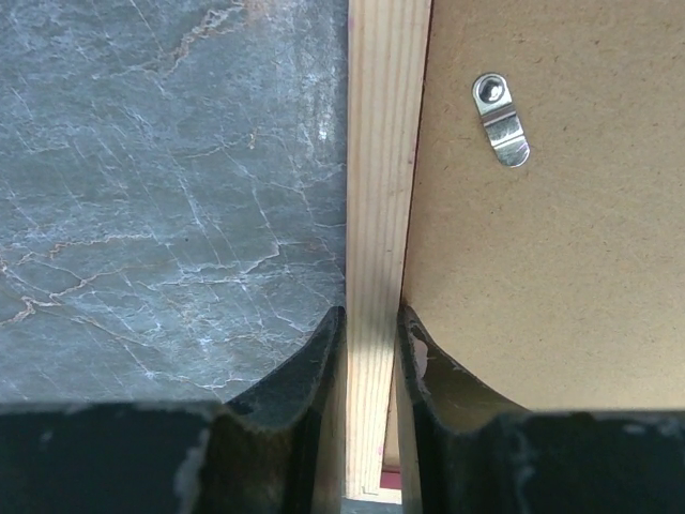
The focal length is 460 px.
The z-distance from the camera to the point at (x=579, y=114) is 11.0 cm.
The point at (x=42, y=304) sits 18.4 cm from the camera.
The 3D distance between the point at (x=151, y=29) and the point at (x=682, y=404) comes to 21.8 cm.
